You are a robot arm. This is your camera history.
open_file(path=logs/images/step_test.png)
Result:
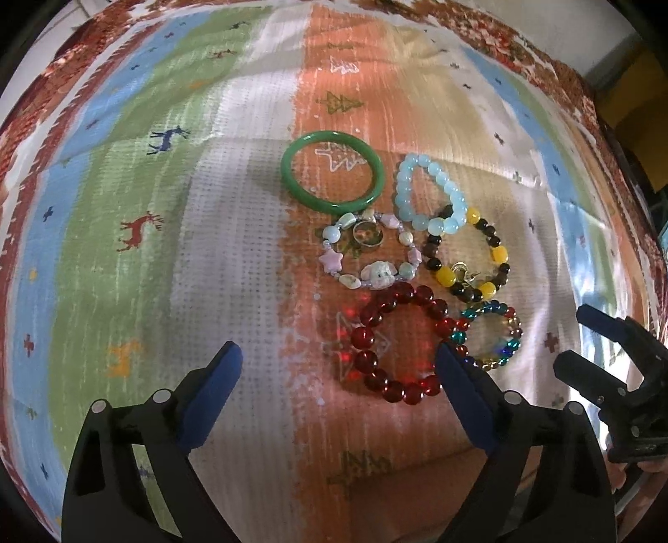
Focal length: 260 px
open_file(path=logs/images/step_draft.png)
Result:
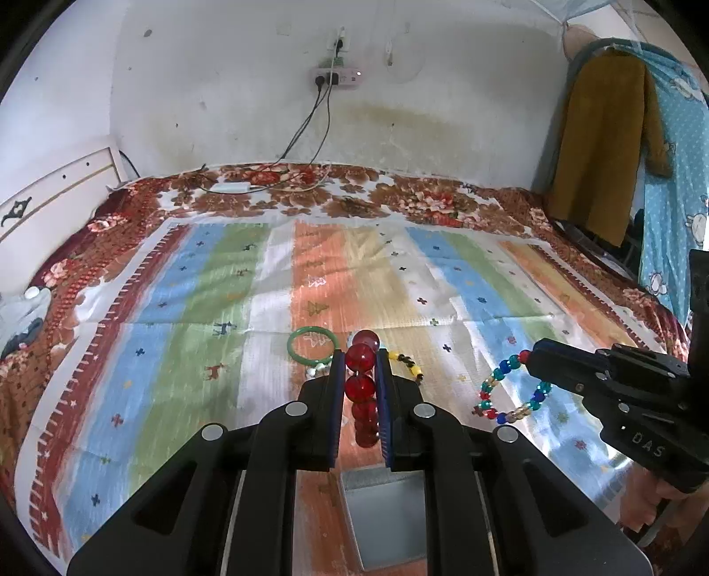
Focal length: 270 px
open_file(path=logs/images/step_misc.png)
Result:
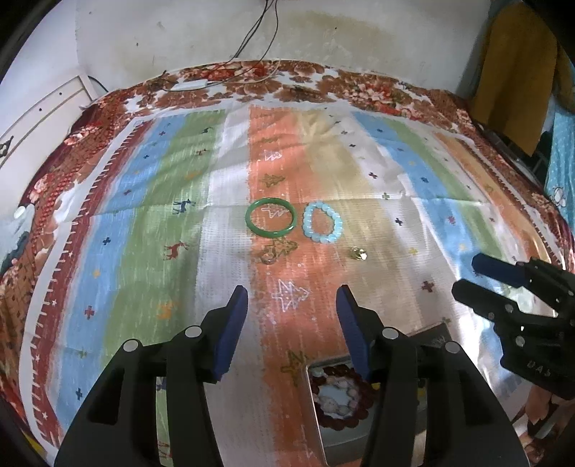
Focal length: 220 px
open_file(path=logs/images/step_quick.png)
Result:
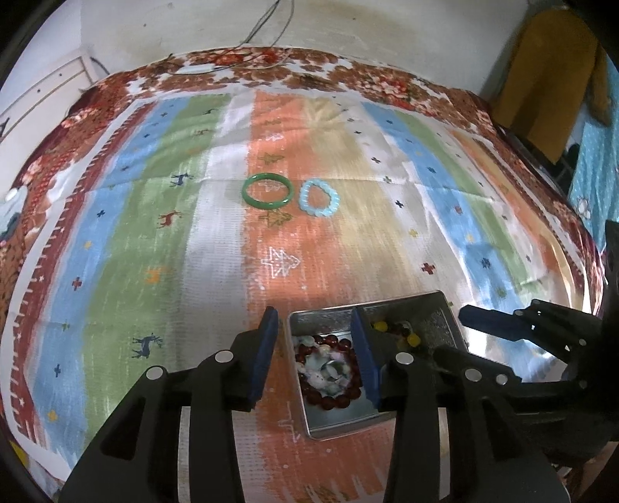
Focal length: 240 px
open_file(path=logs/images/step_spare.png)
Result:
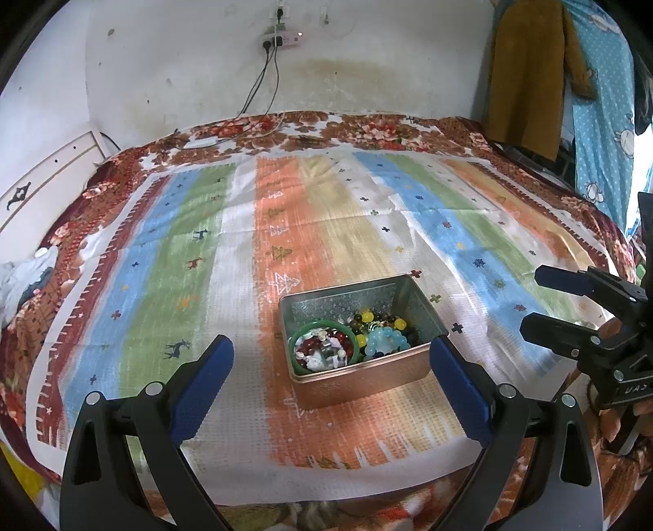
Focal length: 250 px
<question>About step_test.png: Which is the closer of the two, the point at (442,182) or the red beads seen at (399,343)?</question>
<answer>The red beads seen at (399,343)</answer>
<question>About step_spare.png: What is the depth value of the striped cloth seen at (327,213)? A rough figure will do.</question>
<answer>48cm</answer>
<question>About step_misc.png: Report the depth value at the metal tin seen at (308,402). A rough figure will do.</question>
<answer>17cm</answer>
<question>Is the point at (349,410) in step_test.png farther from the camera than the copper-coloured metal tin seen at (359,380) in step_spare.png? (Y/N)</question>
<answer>N</answer>
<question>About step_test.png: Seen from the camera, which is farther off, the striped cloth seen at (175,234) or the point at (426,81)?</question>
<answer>The point at (426,81)</answer>
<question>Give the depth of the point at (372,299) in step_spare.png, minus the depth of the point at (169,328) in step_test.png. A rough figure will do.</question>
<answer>15cm</answer>
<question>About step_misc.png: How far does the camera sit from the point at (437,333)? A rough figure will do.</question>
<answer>16cm</answer>
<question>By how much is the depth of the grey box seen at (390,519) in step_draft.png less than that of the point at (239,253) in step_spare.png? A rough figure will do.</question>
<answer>19cm</answer>
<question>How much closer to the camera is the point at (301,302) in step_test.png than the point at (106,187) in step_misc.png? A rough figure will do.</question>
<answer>18cm</answer>
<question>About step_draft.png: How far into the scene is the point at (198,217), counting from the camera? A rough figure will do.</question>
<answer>67cm</answer>
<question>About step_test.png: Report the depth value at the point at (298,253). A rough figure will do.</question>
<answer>15cm</answer>
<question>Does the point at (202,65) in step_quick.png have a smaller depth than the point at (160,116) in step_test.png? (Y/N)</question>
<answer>N</answer>
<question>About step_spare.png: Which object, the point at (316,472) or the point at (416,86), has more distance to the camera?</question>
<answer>The point at (416,86)</answer>
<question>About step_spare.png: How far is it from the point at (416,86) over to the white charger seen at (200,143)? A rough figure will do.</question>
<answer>106cm</answer>
